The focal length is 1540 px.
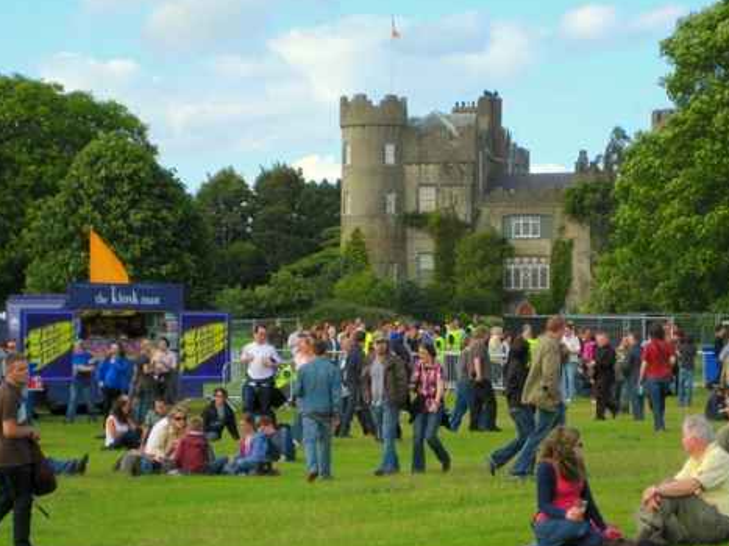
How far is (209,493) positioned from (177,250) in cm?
4627

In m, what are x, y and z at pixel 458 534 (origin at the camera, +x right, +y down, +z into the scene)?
(0.82, 2.28, 13.35)

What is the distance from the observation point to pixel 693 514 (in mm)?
12058

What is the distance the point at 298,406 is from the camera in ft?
60.6

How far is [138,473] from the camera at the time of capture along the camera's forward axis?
66.2ft

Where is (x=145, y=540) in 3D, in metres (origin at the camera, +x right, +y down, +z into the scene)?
(-2.00, 2.45, 14.12)

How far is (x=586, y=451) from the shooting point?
21.9m

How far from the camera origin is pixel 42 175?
66035mm

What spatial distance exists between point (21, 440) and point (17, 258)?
53053 millimetres

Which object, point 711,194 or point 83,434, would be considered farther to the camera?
point 711,194

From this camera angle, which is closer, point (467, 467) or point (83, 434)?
point (467, 467)

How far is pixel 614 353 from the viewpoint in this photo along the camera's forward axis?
96.9 ft

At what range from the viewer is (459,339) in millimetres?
41702

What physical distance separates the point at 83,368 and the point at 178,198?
110 ft

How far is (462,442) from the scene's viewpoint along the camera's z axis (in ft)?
80.7

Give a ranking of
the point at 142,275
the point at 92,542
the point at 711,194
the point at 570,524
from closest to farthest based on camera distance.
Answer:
the point at 570,524 < the point at 92,542 < the point at 711,194 < the point at 142,275

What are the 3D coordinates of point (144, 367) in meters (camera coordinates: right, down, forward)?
(-3.91, 1.68, 27.43)

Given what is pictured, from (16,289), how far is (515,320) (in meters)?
28.9

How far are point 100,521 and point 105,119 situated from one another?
2211 inches

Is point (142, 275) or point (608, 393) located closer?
point (608, 393)

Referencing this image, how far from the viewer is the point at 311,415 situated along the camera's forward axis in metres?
18.1

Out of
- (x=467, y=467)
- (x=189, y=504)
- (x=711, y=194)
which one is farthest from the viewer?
(x=711, y=194)

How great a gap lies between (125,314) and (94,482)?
15815 mm
